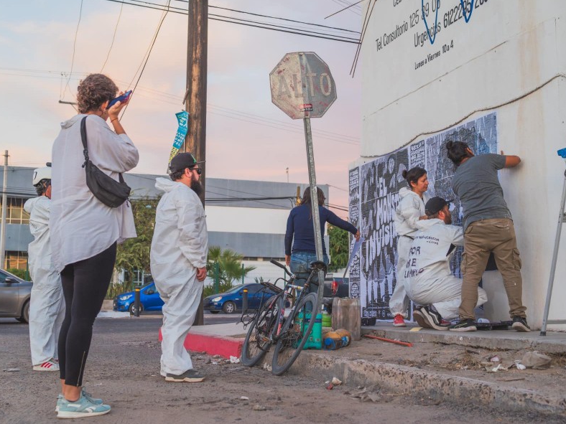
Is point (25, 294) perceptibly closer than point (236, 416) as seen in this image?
No

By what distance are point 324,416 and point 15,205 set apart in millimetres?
42234

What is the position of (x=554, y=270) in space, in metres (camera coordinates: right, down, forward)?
(2.10, 0.45, 5.20)

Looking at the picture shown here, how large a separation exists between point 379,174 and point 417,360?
13.7ft

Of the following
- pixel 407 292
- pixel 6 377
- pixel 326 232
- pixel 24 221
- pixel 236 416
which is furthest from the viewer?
pixel 326 232

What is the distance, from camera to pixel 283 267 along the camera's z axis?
7.07 m

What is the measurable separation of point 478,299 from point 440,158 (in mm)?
1956

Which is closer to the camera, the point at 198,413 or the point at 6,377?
the point at 198,413

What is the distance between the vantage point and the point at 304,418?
387 centimetres

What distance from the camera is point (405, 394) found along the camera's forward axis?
4519 millimetres

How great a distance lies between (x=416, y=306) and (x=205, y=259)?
9.33 ft

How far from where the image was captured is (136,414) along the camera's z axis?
4.03 metres

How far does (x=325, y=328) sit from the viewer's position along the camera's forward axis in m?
6.76

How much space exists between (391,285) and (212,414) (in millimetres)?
4884

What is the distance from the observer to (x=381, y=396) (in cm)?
456

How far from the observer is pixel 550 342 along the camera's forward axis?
472 centimetres

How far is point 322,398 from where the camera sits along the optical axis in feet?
15.0

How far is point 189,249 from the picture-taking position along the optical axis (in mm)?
5497

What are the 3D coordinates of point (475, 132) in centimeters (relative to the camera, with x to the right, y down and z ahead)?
(202, -84, 707)

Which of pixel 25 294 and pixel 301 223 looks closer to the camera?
pixel 301 223

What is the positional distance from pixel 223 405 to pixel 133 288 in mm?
24787

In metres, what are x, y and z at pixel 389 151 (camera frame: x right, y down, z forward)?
(1.41, -0.80, 8.87)

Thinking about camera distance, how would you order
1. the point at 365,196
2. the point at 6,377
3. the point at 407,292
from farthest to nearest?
1. the point at 365,196
2. the point at 407,292
3. the point at 6,377
